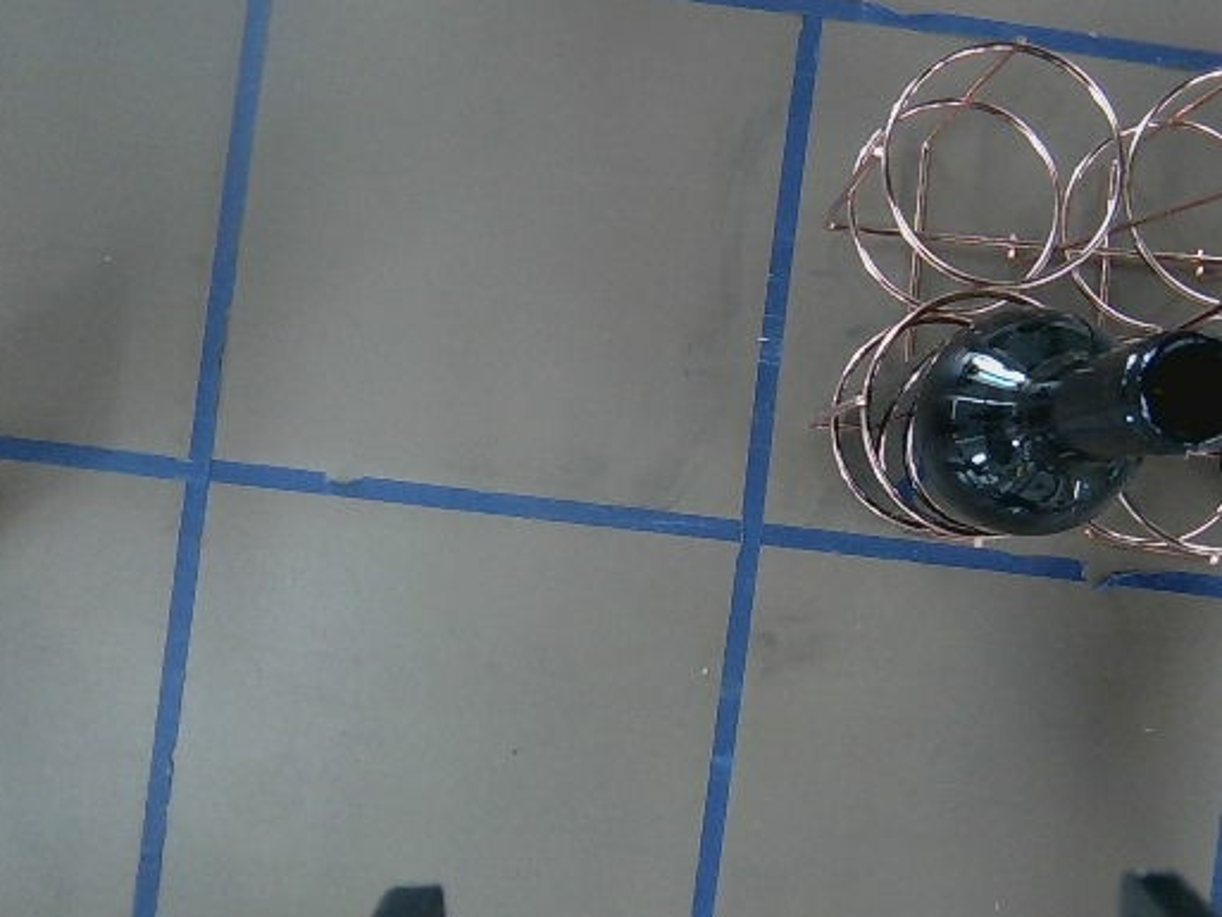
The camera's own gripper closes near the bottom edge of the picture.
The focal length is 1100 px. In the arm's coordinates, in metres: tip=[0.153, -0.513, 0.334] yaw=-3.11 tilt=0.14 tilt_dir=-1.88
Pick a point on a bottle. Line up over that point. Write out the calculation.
Bottle: pixel (1039, 413)
Going straight down, the gripper lands at: (690, 655)
Error right in the picture ≈ 0.094 m
Error up in the picture ≈ 0.087 m
Picture right, in the arm's axes = (cos(yaw), sin(yaw)) = (cos(-3.11), sin(-3.11)) = (-1.000, -0.032)
Picture up, in the arm's axes = (-sin(yaw), cos(yaw)) = (0.032, -1.000)
Move = error right × picture right + error up × picture up = 0.094 × (-1.000, -0.032) + 0.087 × (0.032, -1.000) = (-0.091, -0.090) m
New position = tip + move = (0.153, -0.513) + (-0.091, -0.090) = (0.062, -0.603) m
Length of the move = √((-0.091)² + (-0.090)²) = 0.128 m
Lined up before the move (within 0.02 m)? 0.128 ≥ 0.02, so no
